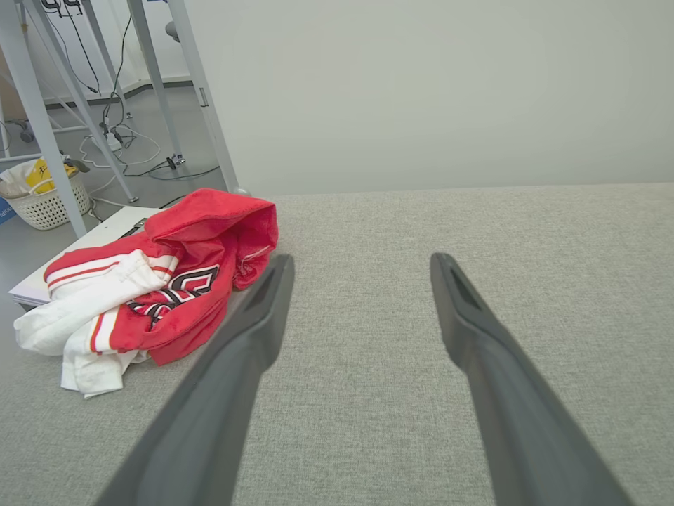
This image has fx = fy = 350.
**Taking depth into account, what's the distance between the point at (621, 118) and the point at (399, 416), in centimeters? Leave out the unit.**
65.6

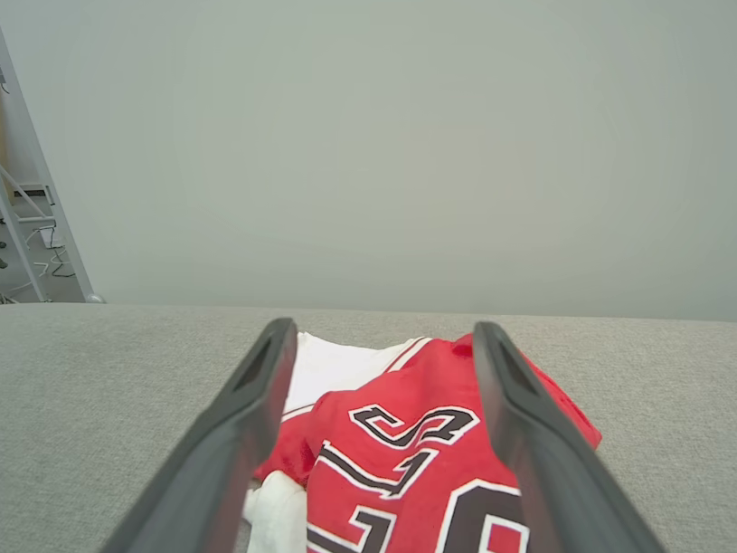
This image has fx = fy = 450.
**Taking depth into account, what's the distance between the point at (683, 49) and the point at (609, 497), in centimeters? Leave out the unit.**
61.2

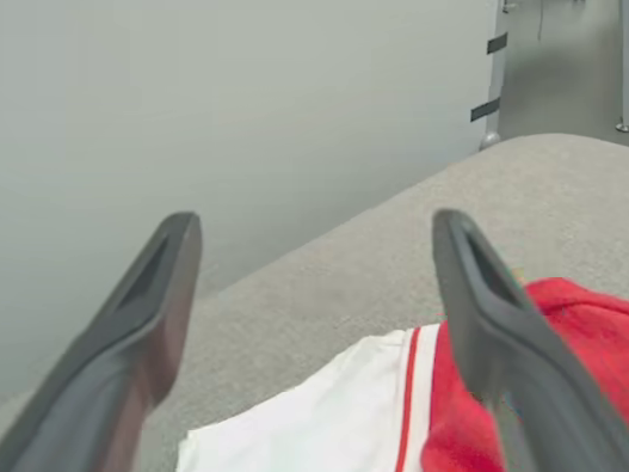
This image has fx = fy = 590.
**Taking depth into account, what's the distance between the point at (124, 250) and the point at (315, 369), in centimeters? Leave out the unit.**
30.6

